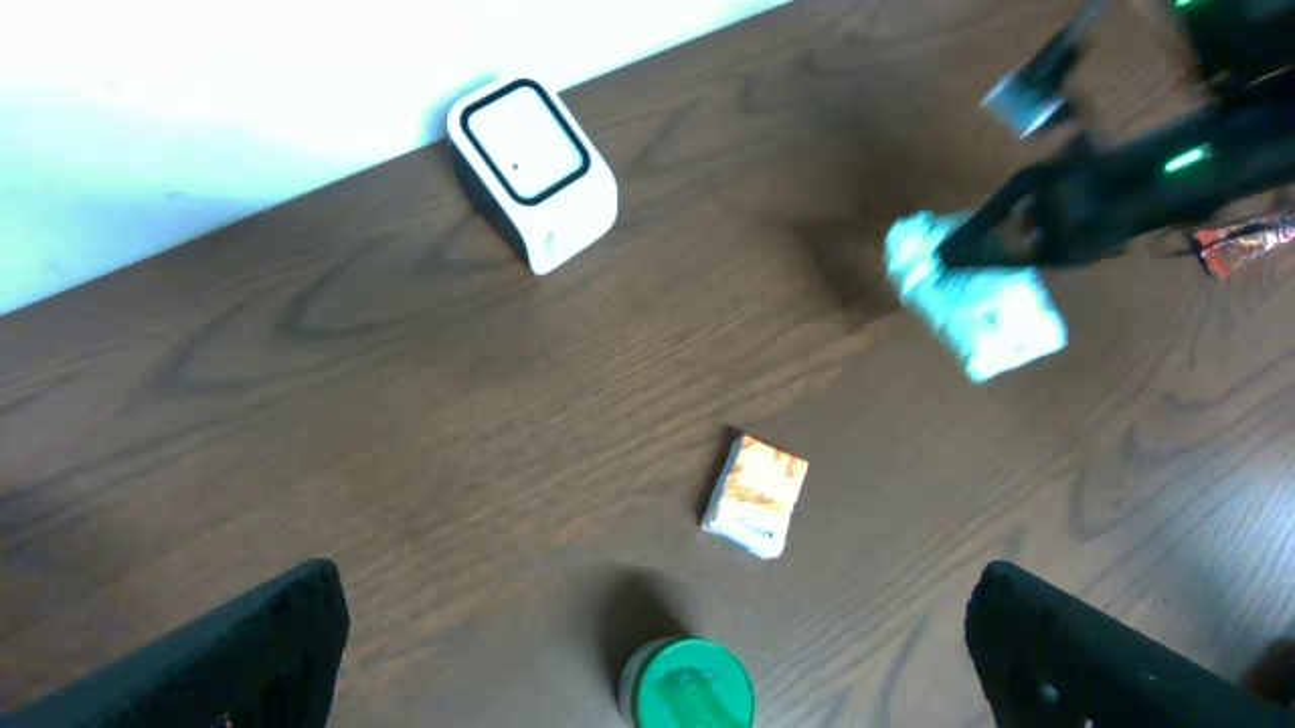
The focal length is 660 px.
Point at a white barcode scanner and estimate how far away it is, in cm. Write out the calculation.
Pixel: (537, 180)
Edge pixels: (473, 92), (584, 247)
Span in the image = √((584 - 473)² + (247 - 92)²) = 191 px
Physical span ≈ 13.8 cm
Depth = focal length × physical span / span in the image = 660 × 13.8 / 191 = 47.7 cm
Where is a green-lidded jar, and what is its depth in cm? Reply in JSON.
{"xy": [684, 680], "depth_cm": 35.8}
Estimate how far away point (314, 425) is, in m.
0.456
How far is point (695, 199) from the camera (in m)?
0.581
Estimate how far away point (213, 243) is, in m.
0.493
